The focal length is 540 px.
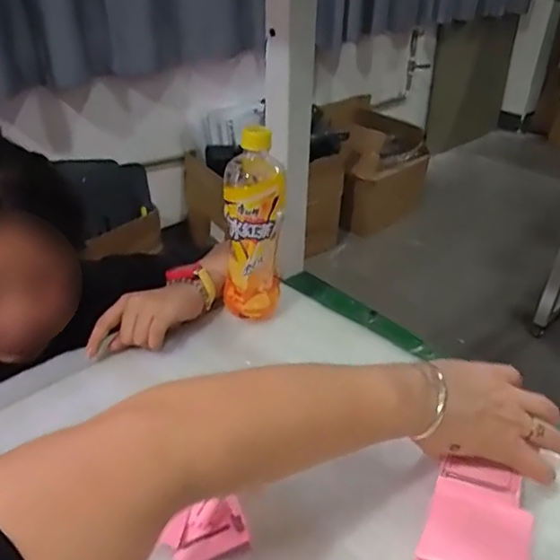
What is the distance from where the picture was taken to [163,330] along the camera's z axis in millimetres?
568

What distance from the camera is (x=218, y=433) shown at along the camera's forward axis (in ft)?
0.801

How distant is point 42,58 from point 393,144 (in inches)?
66.76

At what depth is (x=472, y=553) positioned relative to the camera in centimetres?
39.1

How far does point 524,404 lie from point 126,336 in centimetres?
38.9

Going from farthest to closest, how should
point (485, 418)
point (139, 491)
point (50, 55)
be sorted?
point (50, 55), point (485, 418), point (139, 491)

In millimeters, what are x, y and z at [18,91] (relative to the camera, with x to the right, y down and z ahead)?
(-808, -581, 1657)

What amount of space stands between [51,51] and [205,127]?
639 mm

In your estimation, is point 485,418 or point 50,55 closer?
point 485,418

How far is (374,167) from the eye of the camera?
2429 millimetres

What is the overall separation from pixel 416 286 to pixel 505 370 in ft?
4.531

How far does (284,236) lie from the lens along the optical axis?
0.702m

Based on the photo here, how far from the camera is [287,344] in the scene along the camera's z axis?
24.02 inches

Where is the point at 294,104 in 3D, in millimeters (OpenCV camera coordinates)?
(17, -203, 620)

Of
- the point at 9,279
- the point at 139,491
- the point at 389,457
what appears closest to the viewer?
the point at 139,491

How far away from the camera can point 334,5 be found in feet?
7.661

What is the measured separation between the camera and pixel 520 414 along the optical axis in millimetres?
402

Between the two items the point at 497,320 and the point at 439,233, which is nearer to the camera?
the point at 497,320

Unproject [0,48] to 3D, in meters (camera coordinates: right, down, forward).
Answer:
(-0.801, -0.662, 1.538)

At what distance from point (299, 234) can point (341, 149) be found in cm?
166.8

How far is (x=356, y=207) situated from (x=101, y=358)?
1936mm

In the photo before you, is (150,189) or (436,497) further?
(150,189)

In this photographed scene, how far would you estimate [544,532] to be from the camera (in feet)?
1.370
